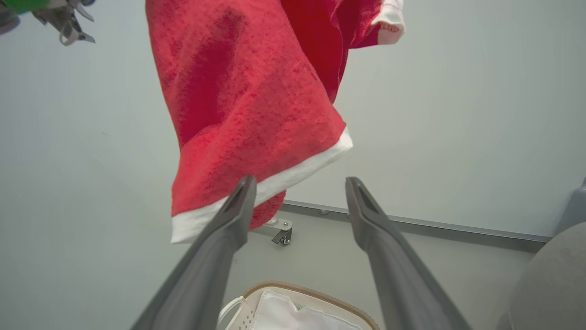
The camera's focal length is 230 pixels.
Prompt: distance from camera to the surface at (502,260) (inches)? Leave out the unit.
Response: 23.1

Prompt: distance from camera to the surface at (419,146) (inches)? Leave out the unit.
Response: 22.9

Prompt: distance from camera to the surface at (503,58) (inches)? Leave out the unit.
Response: 17.0

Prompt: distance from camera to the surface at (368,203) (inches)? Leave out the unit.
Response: 3.6

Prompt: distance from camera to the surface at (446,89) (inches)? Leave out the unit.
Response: 19.6

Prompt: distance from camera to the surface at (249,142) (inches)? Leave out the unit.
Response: 5.3

